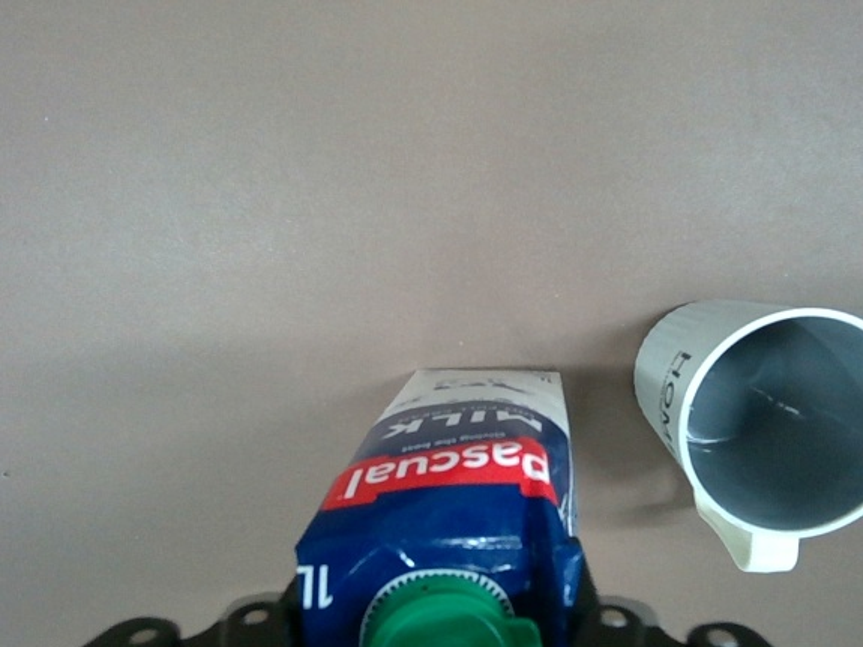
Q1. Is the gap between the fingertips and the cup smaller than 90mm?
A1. No

